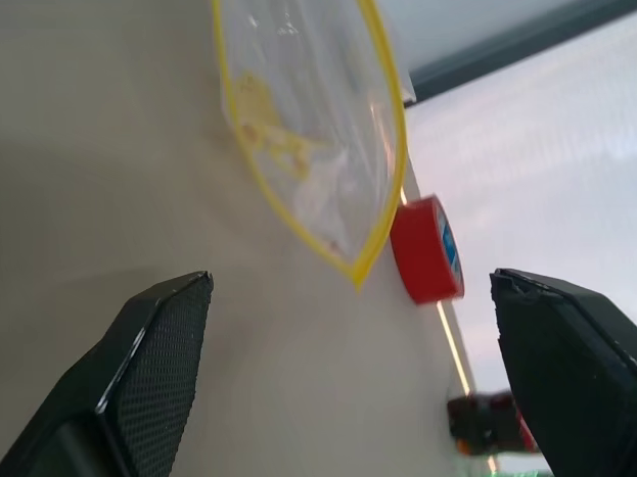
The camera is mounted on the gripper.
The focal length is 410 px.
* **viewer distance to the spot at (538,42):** 70.4 cm
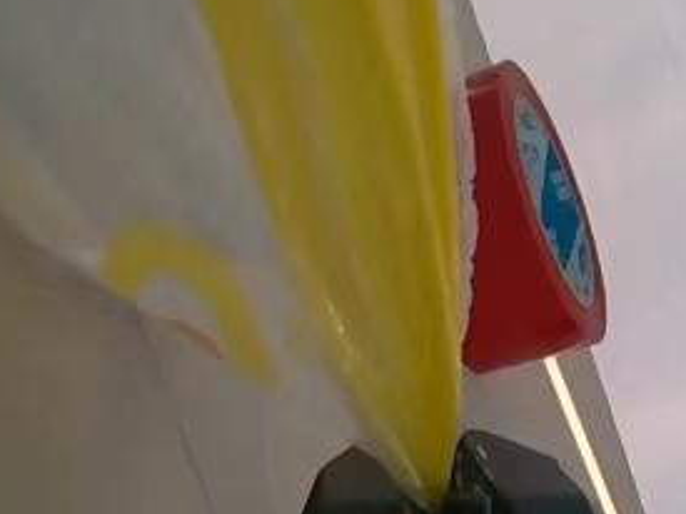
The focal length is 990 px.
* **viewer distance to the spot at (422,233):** 7.1 cm
